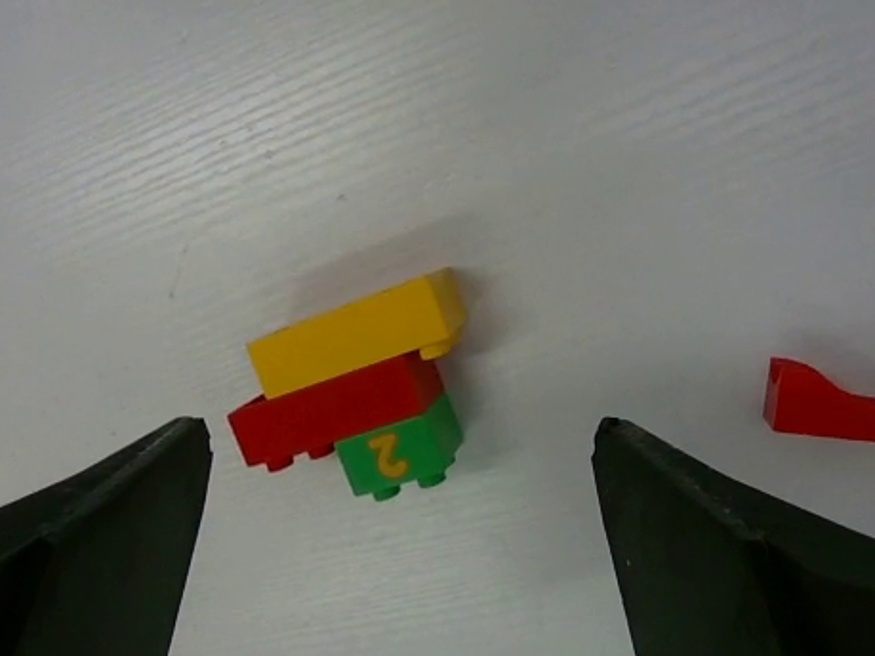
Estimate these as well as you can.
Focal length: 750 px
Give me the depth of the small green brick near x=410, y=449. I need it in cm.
~22.7 cm
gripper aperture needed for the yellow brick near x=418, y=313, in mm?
~19 mm
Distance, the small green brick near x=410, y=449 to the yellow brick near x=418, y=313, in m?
~0.041 m
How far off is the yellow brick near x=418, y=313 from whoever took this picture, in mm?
~218 mm
